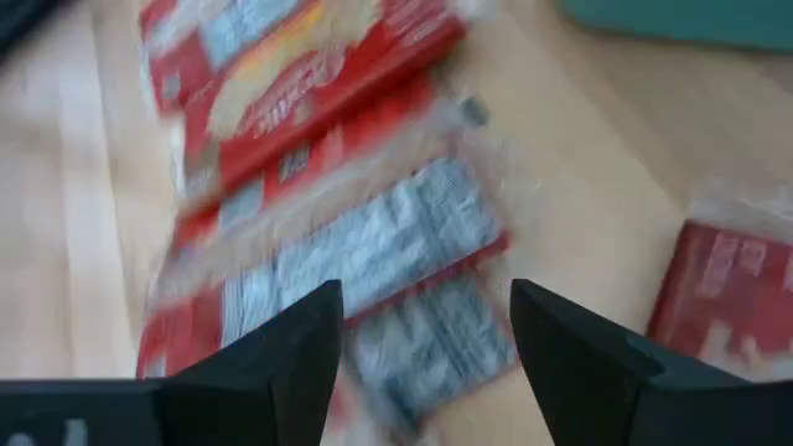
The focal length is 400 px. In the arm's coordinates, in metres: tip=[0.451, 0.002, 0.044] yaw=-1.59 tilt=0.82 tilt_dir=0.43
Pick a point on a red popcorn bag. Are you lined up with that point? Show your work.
Red popcorn bag: at (720, 321)
Going straight down, the gripper lands at: (469, 311)
Offset right in the picture ~ 0.072 m
Offset up in the picture ~ -0.007 m
Picture right, in the arm's axes = (cos(yaw), sin(yaw)) = (cos(-1.59), sin(-1.59)) = (-0.019, -1.000)
Picture up, in the arm's axes = (-sin(yaw), cos(yaw)) = (1.000, -0.019)
Move = offset right * picture right + offset up * picture up = 0.072 * (-0.019, -1.000) + (-0.007) * (1.000, -0.019) = (-0.008, -0.072) m
Goal = tip + move = (0.451, 0.002) + (-0.008, -0.072) = (0.443, -0.070) m
Length of the move = sqrt((-0.008)**2 + (-0.072)**2) = 0.072 m
Lined up (within 0.02 m)? 0.072 >= 0.02, so no
